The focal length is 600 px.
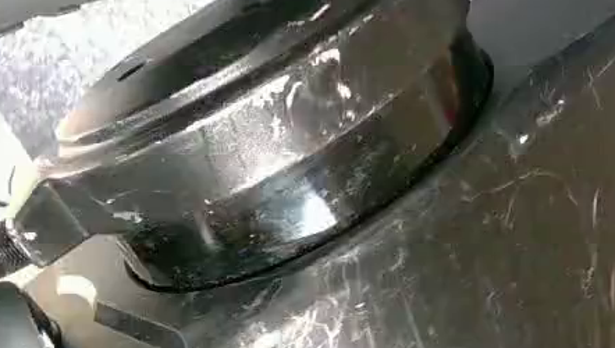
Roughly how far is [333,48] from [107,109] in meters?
0.07

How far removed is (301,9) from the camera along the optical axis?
0.508ft

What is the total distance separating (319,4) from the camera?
0.15 m

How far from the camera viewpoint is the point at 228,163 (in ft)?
0.49

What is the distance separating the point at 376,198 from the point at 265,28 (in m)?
0.05

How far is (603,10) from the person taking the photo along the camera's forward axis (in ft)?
0.68

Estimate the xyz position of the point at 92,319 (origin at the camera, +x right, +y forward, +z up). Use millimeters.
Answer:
(-71, 204, -47)

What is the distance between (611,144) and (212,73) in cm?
13.7

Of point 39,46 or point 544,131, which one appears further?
point 39,46

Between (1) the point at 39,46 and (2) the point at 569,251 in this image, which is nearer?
(2) the point at 569,251

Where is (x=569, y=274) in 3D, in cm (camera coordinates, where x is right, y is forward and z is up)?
(8.4, 19.2, -3.2)

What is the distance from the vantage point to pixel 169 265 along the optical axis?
17.9 centimetres

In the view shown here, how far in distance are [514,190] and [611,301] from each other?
66 millimetres

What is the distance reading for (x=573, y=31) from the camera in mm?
201

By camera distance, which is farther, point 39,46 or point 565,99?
point 39,46

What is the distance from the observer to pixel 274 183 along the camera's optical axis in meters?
0.15

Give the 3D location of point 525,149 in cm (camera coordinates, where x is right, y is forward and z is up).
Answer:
(6.5, 17.5, 0.7)

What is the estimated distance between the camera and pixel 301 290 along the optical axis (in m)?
0.16

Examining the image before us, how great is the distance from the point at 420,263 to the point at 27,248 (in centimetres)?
11.4

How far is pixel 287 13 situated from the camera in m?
0.16

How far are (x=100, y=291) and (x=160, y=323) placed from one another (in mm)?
49
